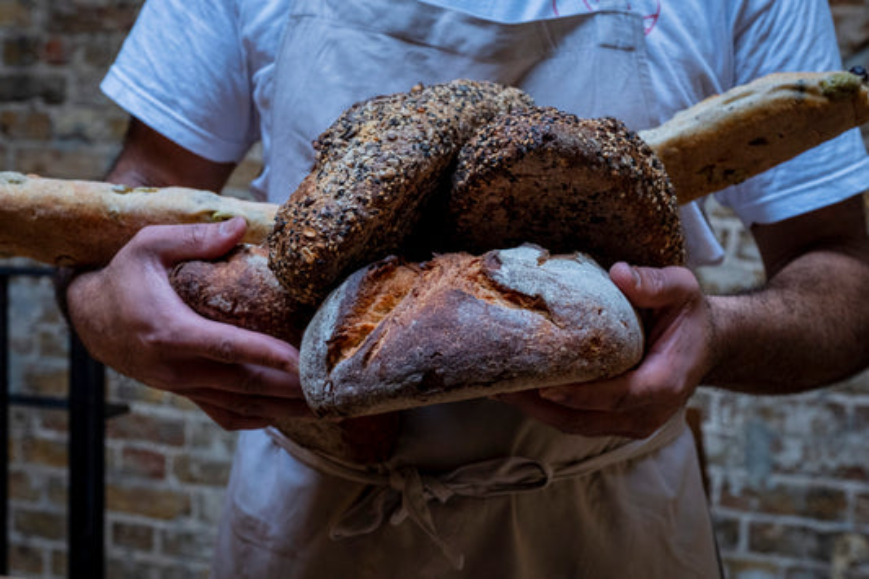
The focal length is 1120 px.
**Question:** I want to know how far pixel (499,429) is from the camera. I need it in millimetres. Number only.
**Answer:** 1083

**Question:** From the camera, how far is the dark brown loaf located at (463,330)? I need it in millimetres. Number only.
**Answer:** 742

**Question:** Pixel (312,13) or pixel (452,129): which one is farther away from the camera?
**Answer:** pixel (312,13)

